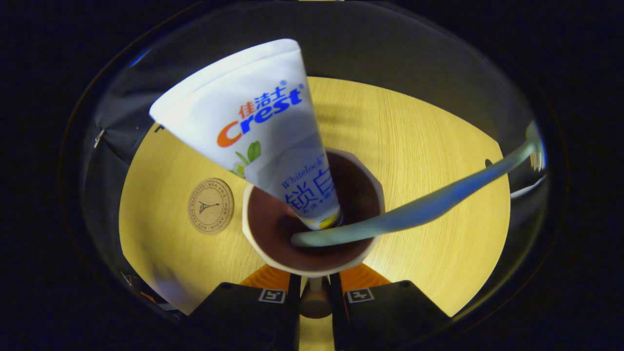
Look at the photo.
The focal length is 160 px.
**Question:** distance from camera to the point at (x=421, y=143)? Reply in plain English.
**Answer:** The camera sees the point at (x=421, y=143) at a depth of 20.9 centimeters.

**Question:** Estimate the real-world distance between the point at (x=421, y=143) and the point at (x=380, y=171). Reply in plain English.
**Answer:** The segment joining the point at (x=421, y=143) and the point at (x=380, y=171) has a length of 10.8 centimeters.

**Question:** Range to the point at (x=200, y=203)? Reply in plain English.
**Answer:** The camera's distance to the point at (x=200, y=203) comes out to 19.4 centimeters.

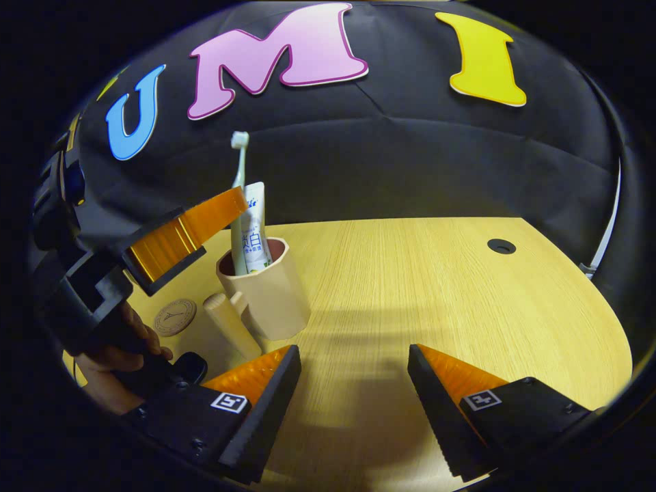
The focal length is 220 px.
**Question:** distance from camera to the wooden desktop located at (x=426, y=286)? Reply in plain English.
**Answer:** The camera sees the wooden desktop located at (x=426, y=286) at a depth of 24.7 centimeters.

**Question:** Estimate the real-world distance between the point at (x=234, y=373) and the point at (x=334, y=193). Reply in plain English.
**Answer:** The segment joining the point at (x=234, y=373) and the point at (x=334, y=193) has a length of 40.7 centimeters.

**Question:** Range to the round coaster located at (x=174, y=316)? Reply in plain English.
**Answer:** The camera's distance to the round coaster located at (x=174, y=316) comes out to 27.0 centimeters.

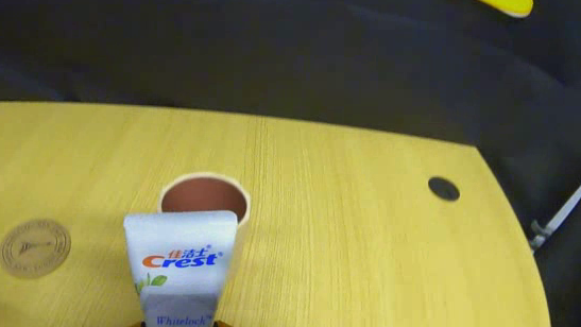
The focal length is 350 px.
**Question:** distance from camera to the cup located at (x=205, y=196)? Reply in plain English.
**Answer:** The camera sees the cup located at (x=205, y=196) at a depth of 31.0 centimeters.

**Question:** Estimate the real-world distance between the cup located at (x=205, y=196) and the point at (x=98, y=263). Reply in plain English.
**Answer:** The segment joining the cup located at (x=205, y=196) and the point at (x=98, y=263) has a length of 14.3 centimeters.

**Question:** Range to the point at (x=203, y=10)? Reply in plain English.
**Answer:** The camera's distance to the point at (x=203, y=10) comes out to 39.7 centimeters.

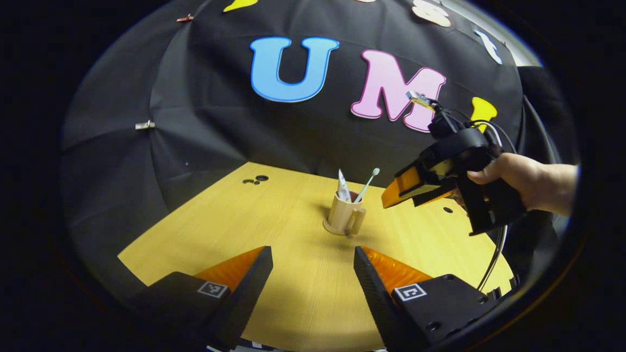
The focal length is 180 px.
**Question:** distance from camera to the point at (x=370, y=197)? Reply in plain English.
**Answer:** The camera sees the point at (x=370, y=197) at a depth of 65.4 centimeters.

**Question:** Estimate the real-world distance between the round coaster located at (x=332, y=230) and the point at (x=222, y=173). Reply in plain English.
**Answer:** The segment joining the round coaster located at (x=332, y=230) and the point at (x=222, y=173) has a length of 59.7 centimeters.

**Question:** Range to the round coaster located at (x=332, y=230)? Reply in plain English.
**Answer:** The camera's distance to the round coaster located at (x=332, y=230) comes out to 44.4 centimeters.

